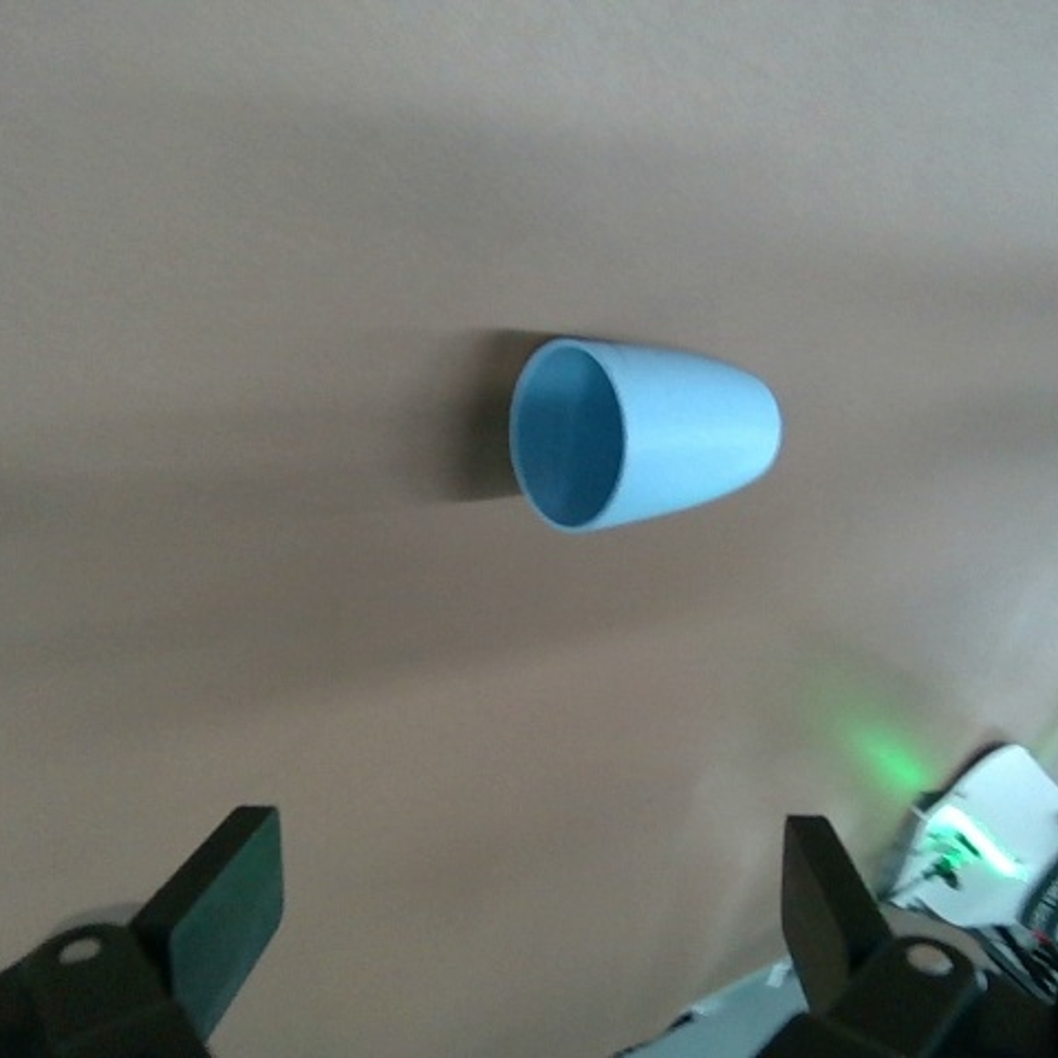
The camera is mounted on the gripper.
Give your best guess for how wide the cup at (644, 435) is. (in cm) 7.1
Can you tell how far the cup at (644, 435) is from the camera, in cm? 32.5
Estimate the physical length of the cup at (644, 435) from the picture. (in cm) 12.2
